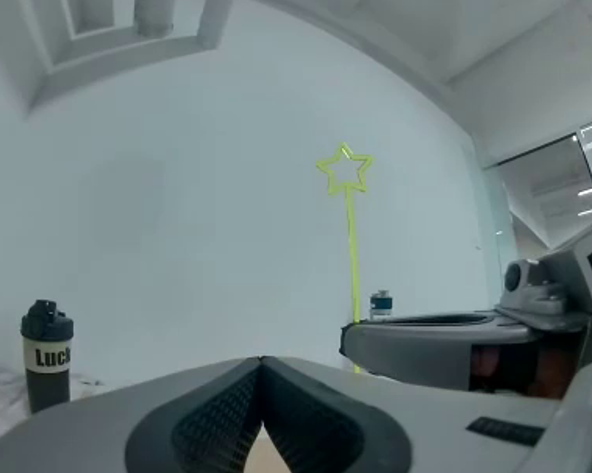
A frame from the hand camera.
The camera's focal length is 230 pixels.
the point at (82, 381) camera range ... 0.357 meters
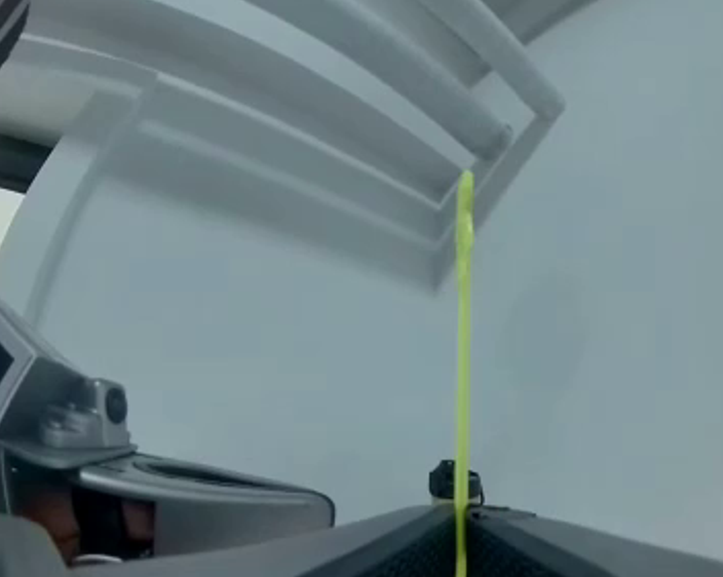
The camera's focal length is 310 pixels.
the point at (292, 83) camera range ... 0.916 meters
